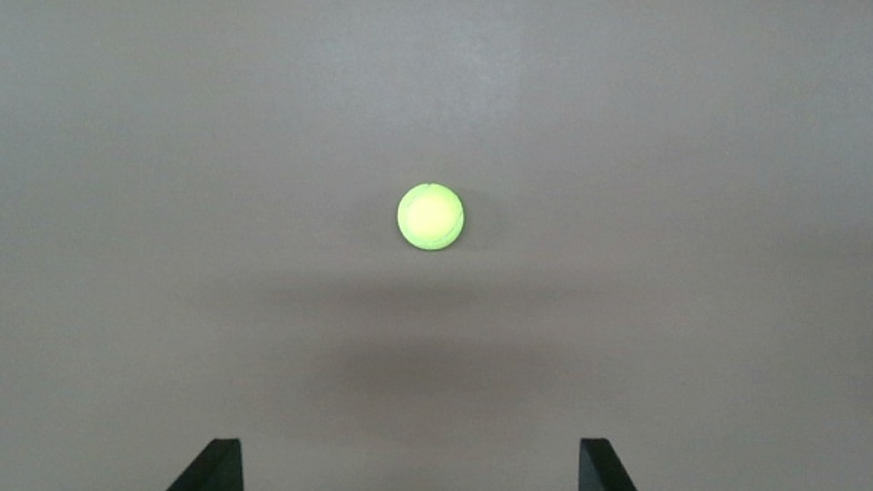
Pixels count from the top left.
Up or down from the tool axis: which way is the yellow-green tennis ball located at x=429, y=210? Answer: up
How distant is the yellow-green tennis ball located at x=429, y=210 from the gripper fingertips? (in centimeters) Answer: 39.7 cm
